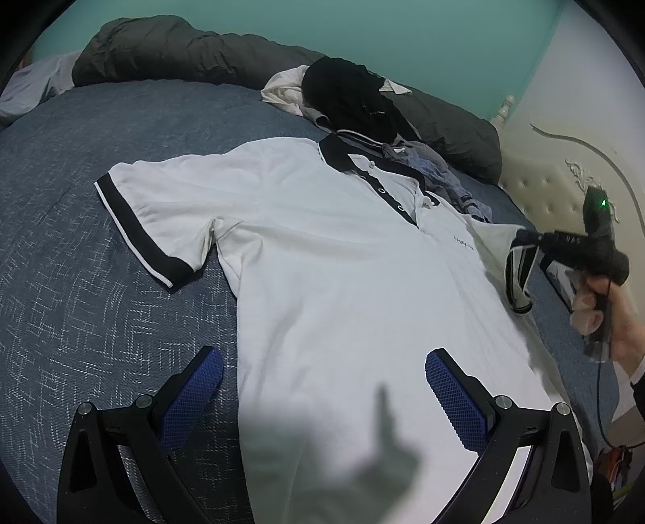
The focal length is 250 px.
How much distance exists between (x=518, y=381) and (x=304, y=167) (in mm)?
378

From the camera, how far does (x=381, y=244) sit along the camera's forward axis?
25.0 centimetres

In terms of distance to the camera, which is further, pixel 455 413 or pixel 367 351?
pixel 367 351

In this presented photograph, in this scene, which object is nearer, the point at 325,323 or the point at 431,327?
the point at 325,323

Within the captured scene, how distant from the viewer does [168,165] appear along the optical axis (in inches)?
8.19

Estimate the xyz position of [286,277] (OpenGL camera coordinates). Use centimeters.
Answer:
(-2.5, -0.2, -17.0)

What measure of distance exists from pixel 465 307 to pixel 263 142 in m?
0.329

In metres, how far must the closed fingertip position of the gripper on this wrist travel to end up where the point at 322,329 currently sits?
0.029

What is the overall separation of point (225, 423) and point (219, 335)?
2.05 inches

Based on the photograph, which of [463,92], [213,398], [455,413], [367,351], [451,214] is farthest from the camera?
[463,92]

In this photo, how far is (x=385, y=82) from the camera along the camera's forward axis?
28.52 inches

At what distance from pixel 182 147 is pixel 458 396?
1.206 feet

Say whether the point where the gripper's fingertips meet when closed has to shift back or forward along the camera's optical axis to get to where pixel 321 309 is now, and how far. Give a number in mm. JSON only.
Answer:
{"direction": "forward", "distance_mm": 39}

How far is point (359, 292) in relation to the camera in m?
0.195

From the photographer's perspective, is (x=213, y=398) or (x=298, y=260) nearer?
(x=213, y=398)

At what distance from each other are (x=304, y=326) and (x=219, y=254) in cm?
7.7

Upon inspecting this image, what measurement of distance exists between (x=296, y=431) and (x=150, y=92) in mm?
727

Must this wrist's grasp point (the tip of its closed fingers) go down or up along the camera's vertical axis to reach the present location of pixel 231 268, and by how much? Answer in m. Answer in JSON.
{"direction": "up", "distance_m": 0.039}

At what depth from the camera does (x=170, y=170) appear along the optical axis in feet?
0.668

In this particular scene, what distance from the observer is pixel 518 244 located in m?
0.272

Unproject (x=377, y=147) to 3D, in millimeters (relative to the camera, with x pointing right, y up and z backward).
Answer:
(136, 315, -552)

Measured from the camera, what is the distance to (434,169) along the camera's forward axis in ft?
1.954

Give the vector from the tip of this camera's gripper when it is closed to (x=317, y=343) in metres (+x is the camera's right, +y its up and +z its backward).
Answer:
(-0.003, -0.008, -0.021)

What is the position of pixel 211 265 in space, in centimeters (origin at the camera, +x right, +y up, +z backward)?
(-7.8, 0.7, -16.4)

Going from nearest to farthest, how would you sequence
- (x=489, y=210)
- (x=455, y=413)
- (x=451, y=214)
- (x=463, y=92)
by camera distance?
(x=455, y=413) < (x=451, y=214) < (x=489, y=210) < (x=463, y=92)

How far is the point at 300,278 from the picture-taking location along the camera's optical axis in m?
0.177

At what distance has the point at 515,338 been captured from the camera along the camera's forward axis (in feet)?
0.841
